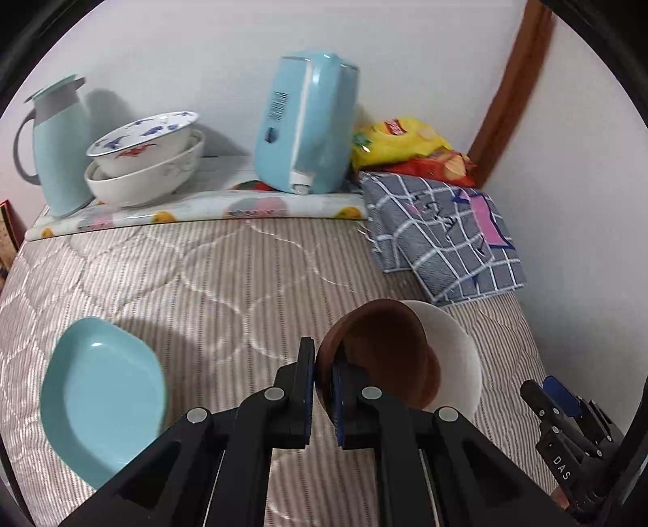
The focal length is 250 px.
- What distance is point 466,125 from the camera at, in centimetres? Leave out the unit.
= 41.9
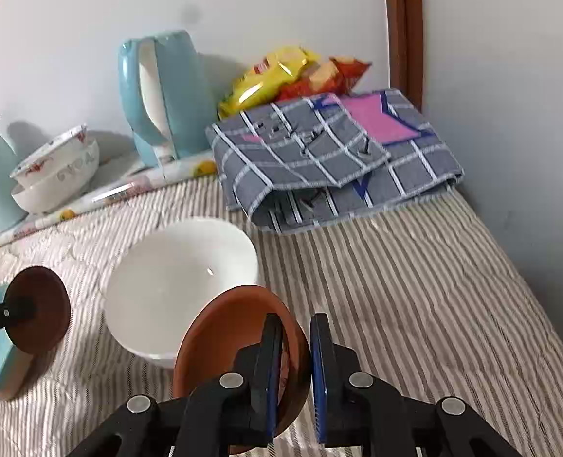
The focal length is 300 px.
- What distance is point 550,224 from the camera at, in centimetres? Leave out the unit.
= 26.4
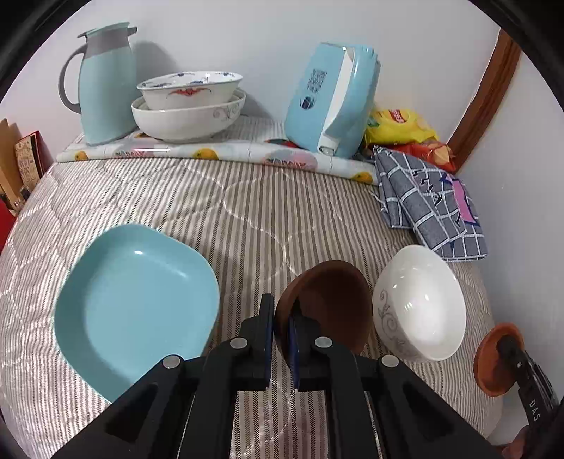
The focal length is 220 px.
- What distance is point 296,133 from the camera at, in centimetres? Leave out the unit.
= 33.3
